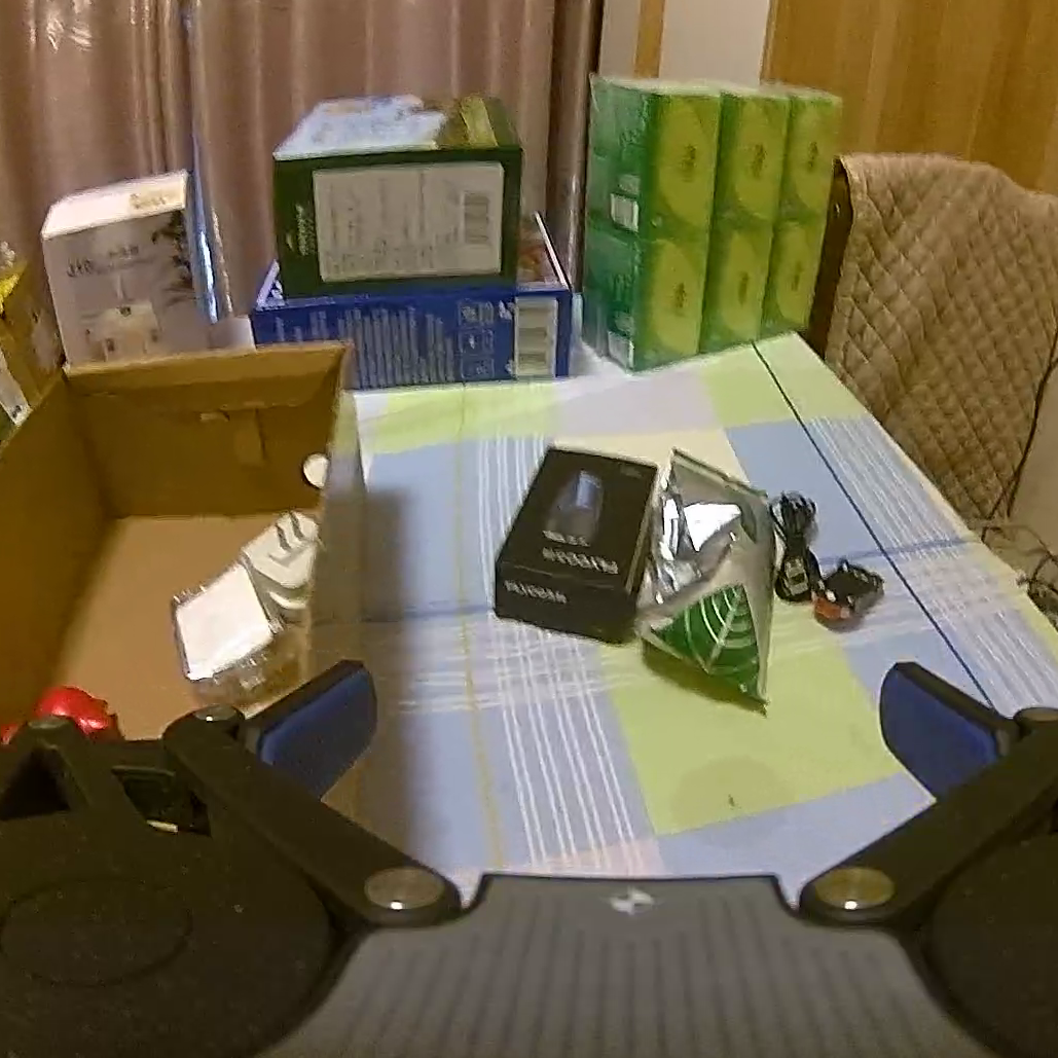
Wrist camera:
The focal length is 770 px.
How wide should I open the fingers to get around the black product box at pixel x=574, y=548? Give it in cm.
About 8.1 cm across.
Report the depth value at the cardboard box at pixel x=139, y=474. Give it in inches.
It's roughly 18.1 in from the lens.
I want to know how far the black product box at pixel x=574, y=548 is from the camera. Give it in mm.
446 mm, roughly.
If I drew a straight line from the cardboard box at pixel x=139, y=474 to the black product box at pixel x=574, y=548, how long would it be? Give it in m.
Straight line: 0.316 m.
